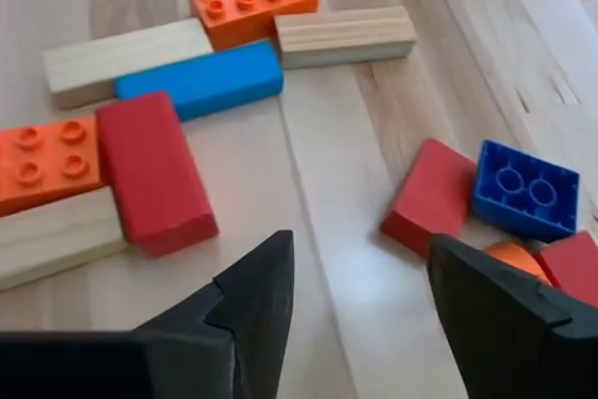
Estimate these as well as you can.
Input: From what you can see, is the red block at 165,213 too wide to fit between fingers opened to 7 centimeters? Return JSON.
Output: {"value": false}
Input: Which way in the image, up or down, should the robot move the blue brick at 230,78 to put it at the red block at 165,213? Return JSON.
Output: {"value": "down"}
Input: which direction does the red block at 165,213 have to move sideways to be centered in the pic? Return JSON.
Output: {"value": "right"}
